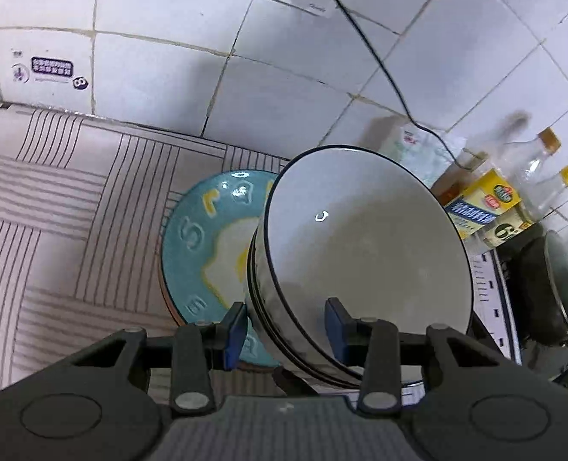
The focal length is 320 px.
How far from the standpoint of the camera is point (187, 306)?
263 mm

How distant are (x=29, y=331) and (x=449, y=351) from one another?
337mm

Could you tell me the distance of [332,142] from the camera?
412 millimetres

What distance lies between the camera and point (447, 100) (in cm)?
33.0

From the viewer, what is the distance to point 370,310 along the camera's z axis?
174 mm

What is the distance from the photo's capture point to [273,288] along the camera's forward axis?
12.8cm

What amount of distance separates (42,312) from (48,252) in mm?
63

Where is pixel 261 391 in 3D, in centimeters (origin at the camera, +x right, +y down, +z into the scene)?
(-2.1, 16.0, 28.9)

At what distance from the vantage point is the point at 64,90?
29.8 cm

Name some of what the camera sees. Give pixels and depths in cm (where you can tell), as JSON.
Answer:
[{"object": "lidded pan", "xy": [559, 286]}, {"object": "striped mat", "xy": [44, 226], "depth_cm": 27.5}, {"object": "tiled wall", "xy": [280, 89], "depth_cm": 33.6}, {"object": "blue plate", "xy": [203, 243], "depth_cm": 30.8}]

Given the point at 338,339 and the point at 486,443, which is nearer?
the point at 486,443

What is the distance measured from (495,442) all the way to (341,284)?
5.39 inches

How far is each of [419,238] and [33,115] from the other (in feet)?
1.533

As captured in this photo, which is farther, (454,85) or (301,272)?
(454,85)

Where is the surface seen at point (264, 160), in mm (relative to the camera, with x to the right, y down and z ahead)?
(-26, -93, 422)

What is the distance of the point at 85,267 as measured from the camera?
10.99 inches

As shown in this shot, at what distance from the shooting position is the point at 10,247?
0.249 metres

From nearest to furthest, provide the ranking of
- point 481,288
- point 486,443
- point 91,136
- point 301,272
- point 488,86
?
point 486,443
point 301,272
point 488,86
point 91,136
point 481,288
